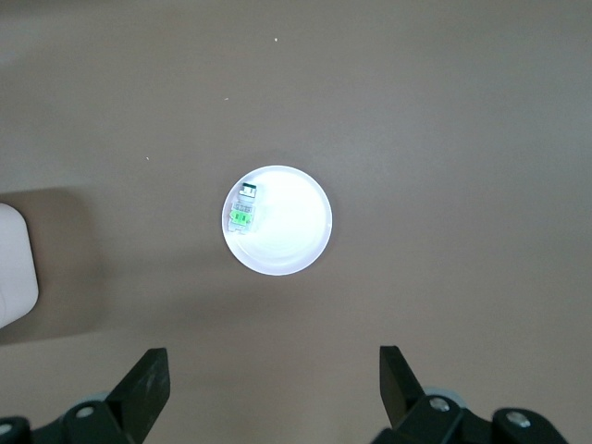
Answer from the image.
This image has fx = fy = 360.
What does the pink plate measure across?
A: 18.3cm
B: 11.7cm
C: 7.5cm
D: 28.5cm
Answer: A
